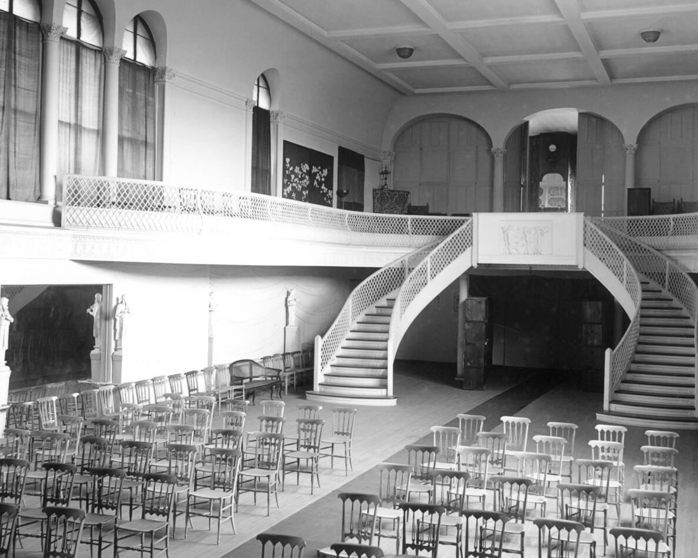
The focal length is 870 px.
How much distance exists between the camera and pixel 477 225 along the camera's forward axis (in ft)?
70.3

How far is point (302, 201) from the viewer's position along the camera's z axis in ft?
79.4

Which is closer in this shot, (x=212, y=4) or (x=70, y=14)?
(x=70, y=14)

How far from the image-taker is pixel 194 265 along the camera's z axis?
2024cm

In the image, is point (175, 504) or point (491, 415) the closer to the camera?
point (175, 504)

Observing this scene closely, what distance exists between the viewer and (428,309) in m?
30.1

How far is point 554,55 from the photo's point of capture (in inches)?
988

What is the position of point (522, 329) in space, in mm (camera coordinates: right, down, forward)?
(5771, 1668, 28570)

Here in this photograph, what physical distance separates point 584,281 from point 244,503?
60.1 ft

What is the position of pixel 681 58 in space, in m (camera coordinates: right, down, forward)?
(9.56, -6.33, 24.72)

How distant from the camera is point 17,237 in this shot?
14829 mm

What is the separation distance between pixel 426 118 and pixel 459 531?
23.9m

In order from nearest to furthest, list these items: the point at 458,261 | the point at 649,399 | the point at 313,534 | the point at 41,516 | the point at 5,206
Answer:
1. the point at 41,516
2. the point at 313,534
3. the point at 5,206
4. the point at 649,399
5. the point at 458,261

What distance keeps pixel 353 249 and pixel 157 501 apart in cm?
1294

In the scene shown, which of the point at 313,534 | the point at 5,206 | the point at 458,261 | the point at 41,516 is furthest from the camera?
the point at 458,261

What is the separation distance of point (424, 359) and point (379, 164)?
23.0ft

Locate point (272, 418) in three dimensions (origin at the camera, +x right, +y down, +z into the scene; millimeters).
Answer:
(-1127, 2063, 12894)

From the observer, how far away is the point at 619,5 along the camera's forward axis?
21024 mm

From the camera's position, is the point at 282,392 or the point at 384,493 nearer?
the point at 384,493

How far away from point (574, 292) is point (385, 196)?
688cm

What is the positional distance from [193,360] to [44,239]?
19.2 ft

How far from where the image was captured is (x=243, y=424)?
529 inches

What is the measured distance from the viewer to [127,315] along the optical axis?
18.0m
